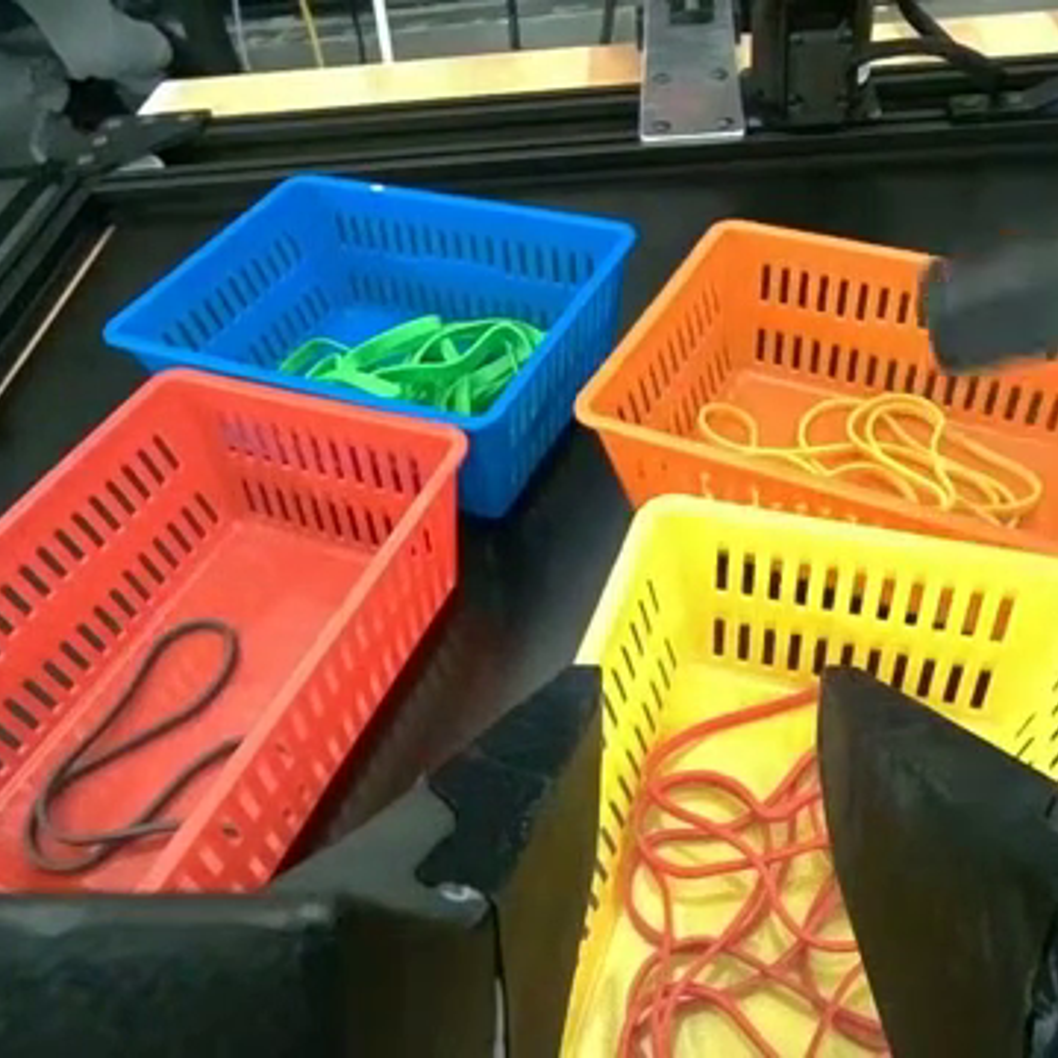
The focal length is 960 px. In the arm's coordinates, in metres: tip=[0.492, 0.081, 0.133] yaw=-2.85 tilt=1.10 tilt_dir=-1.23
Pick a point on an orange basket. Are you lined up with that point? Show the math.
Orange basket: pixel (889, 383)
Where the gripper would land if lowered vertically: (743, 1042)
Gap right in the image ~ 0.069 m
Gap up in the image ~ 0.213 m
Image right, in the arm's axes = (cos(yaw), sin(yaw)) = (cos(-2.85), sin(-2.85)) = (-0.958, -0.287)
Image up, in the arm's axes = (-sin(yaw), cos(yaw)) = (0.287, -0.958)
Move = gap right * image right + gap up * image up = 0.069 * (-0.958, -0.287) + 0.213 * (0.287, -0.958) = (-0.005, -0.224) m
New position = tip + move = (0.492, 0.081) + (-0.005, -0.224) = (0.487, -0.143) m
Distance to move = sqrt((-0.005)**2 + (-0.224)**2) = 0.224 m
Lined up (within 0.02 m)? 0.224 >= 0.02, so no
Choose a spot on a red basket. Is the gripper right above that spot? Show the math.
Red basket: pixel (95, 636)
Where the gripper would land if lowered vertically: (743, 1042)
Gap right in the image ~ -0.185 m
Gap up in the image ~ 0.113 m
Image right, in the arm's axes = (cos(yaw), sin(yaw)) = (cos(-2.85), sin(-2.85)) = (-0.958, -0.287)
Image up, in the arm's axes = (-sin(yaw), cos(yaw)) = (0.287, -0.958)
Move = gap right * image right + gap up * image up = -0.185 * (-0.958, -0.287) + 0.113 * (0.287, -0.958) = (0.210, -0.055) m
New position = tip + move = (0.492, 0.081) + (0.210, -0.055) = (0.702, 0.026) m
Distance to move = sqrt(0.210**2 + (-0.055)**2) = 0.217 m
Lined up (within 0.02 m)? 0.217 >= 0.02, so no
